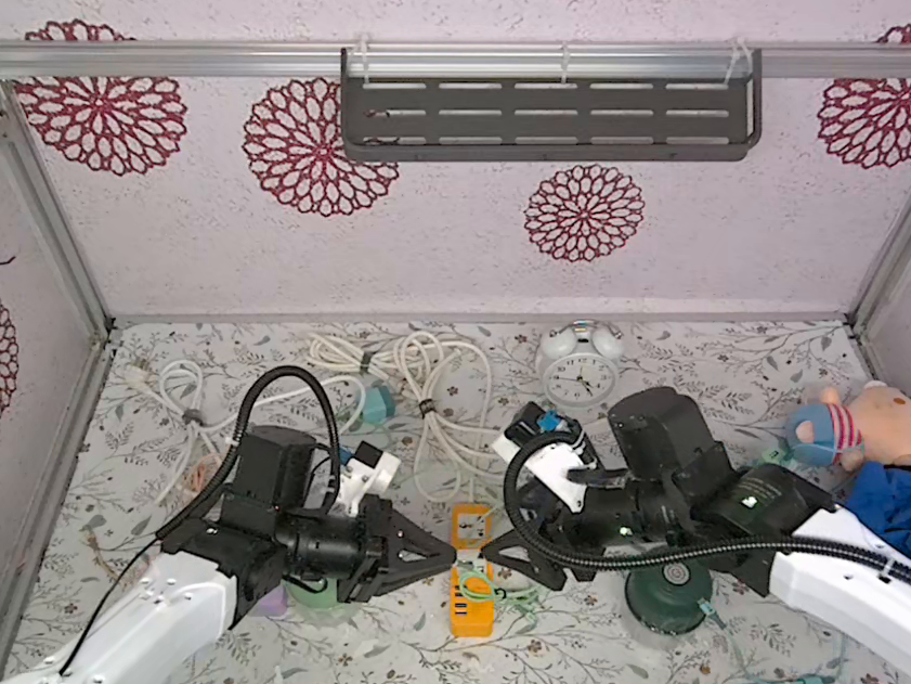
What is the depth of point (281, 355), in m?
1.199
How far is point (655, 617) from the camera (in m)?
0.849
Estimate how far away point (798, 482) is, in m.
0.567
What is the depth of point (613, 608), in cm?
94.2
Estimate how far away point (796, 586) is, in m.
0.533
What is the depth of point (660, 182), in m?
1.109
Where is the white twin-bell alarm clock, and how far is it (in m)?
(578, 371), 1.076 m
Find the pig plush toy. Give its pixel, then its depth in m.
(883, 427), 1.014 m
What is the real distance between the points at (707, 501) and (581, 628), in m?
0.394
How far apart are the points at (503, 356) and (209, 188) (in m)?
0.476
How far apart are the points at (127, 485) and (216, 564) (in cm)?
52.2
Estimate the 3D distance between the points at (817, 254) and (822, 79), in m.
0.293
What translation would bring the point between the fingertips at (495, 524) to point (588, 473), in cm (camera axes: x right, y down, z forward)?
7.1, -5.6, -9.4
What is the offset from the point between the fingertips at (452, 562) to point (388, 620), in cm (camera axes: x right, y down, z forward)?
-7.3, 10.1, 16.2
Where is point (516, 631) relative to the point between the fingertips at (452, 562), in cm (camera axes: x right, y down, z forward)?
7.4, 11.1, 15.5
